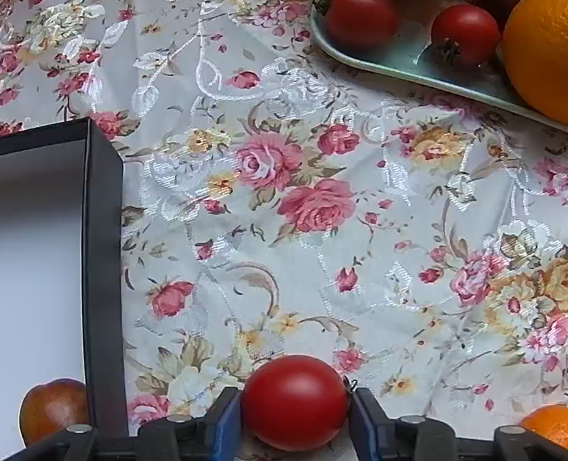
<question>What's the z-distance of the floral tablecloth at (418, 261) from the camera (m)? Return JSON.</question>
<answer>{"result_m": 0.177}</answer>
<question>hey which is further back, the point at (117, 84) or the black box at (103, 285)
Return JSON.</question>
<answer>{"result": "point at (117, 84)"}</answer>
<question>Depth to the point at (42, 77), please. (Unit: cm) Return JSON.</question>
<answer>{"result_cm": 20.7}</answer>
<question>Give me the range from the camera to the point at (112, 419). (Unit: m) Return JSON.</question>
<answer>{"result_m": 0.137}</answer>
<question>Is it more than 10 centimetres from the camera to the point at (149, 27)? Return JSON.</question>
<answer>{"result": true}</answer>
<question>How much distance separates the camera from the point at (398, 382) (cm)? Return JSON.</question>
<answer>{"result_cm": 16.2}</answer>
